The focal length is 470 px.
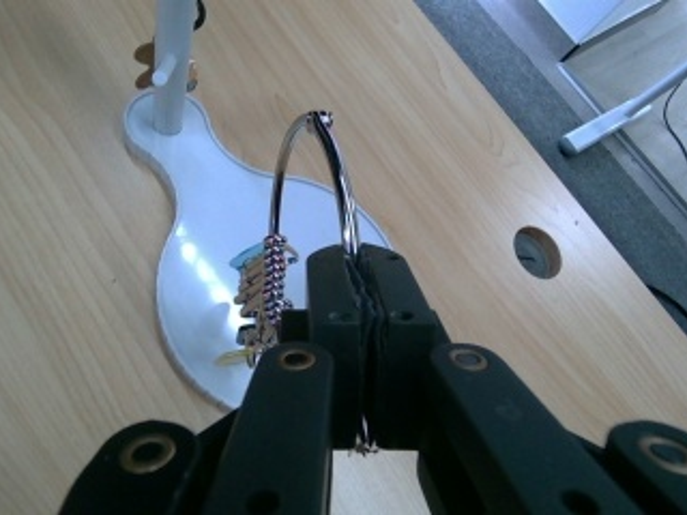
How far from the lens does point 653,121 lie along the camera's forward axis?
178.3 centimetres

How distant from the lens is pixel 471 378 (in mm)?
69

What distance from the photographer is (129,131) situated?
30.4 cm

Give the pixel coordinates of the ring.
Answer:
[316, 179]

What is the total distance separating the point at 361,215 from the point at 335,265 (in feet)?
0.806

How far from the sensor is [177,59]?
0.254 m

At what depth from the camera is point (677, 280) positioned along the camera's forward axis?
1502mm

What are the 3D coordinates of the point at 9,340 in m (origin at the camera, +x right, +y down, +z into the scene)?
(-0.186, 0.046, 0.246)

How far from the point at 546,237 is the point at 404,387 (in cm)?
39.1

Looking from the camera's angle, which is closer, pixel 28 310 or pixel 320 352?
pixel 320 352

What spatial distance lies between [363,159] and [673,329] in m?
0.324

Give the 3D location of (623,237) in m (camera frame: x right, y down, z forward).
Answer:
(0.859, -0.062, 1.488)

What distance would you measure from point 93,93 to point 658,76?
7.295 feet

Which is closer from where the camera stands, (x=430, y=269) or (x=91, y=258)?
(x=91, y=258)

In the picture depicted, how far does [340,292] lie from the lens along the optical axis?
0.091 metres

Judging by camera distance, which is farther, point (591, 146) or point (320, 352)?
point (591, 146)

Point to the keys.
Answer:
(262, 295)

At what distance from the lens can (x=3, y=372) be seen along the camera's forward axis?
0.785 feet

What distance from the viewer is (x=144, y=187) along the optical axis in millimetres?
308
